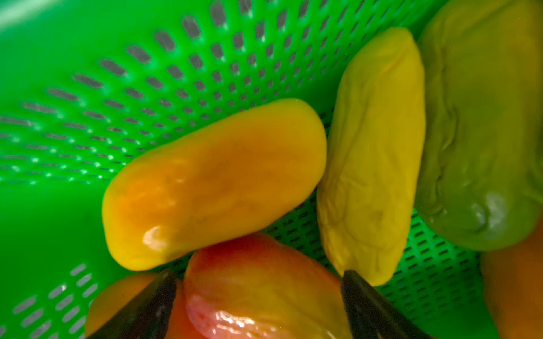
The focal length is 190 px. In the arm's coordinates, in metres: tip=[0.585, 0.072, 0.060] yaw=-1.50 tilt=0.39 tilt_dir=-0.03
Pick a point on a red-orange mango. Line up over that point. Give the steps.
Red-orange mango: at (258, 294)
Going straight down, the gripper lands at: (262, 278)
Error right in the picture ≈ -0.002 m
Error up in the picture ≈ 0.000 m
Picture right, in the arm's axes = (cos(yaw), sin(yaw)) = (cos(-1.50), sin(-1.50)) = (0.071, -0.997)
Picture up, in the arm's axes = (-sin(yaw), cos(yaw)) = (0.997, 0.071)
Move = error right · picture right + error up · picture up = -0.002 · (0.071, -0.997) + 0.000 · (0.997, 0.071) = (0.000, 0.002) m
Target = tip + move = (0.585, 0.072) + (0.000, 0.002) = (0.585, 0.074) m
Distance to move = √(0.000² + 0.002²) = 0.002 m
Lined up to begin with (within 0.02 m)? 0.002 < 0.02, so yes
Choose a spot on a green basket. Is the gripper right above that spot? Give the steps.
Green basket: at (87, 87)
Going straight down, the gripper lands at: (262, 278)
Error right in the picture ≈ -0.060 m
Error up in the picture ≈ 0.078 m
Picture right, in the arm's axes = (cos(yaw), sin(yaw)) = (cos(-1.50), sin(-1.50)) = (0.071, -0.997)
Picture up, in the arm's axes = (-sin(yaw), cos(yaw)) = (0.997, 0.071)
Move = error right · picture right + error up · picture up = -0.060 · (0.071, -0.997) + 0.078 · (0.997, 0.071) = (0.074, 0.065) m
Target = tip + move = (0.585, 0.072) + (0.074, 0.065) = (0.659, 0.137) m
Distance to move = √(0.074² + 0.065²) = 0.098 m
Lined up (within 0.02 m)? 0.098 ≥ 0.02, so no
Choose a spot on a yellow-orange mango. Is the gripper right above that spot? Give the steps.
Yellow-orange mango: at (214, 182)
Going straight down, the gripper lands at: (262, 278)
Error right in the picture ≈ -0.021 m
Error up in the picture ≈ 0.047 m
Picture right, in the arm's axes = (cos(yaw), sin(yaw)) = (cos(-1.50), sin(-1.50)) = (0.071, -0.997)
Picture up, in the arm's axes = (-sin(yaw), cos(yaw)) = (0.997, 0.071)
Move = error right · picture right + error up · picture up = -0.021 · (0.071, -0.997) + 0.047 · (0.997, 0.071) = (0.045, 0.024) m
Target = tip + move = (0.585, 0.072) + (0.045, 0.024) = (0.630, 0.096) m
Distance to move = √(0.045² + 0.024²) = 0.051 m
Lined up (within 0.02 m)? 0.051 ≥ 0.02, so no
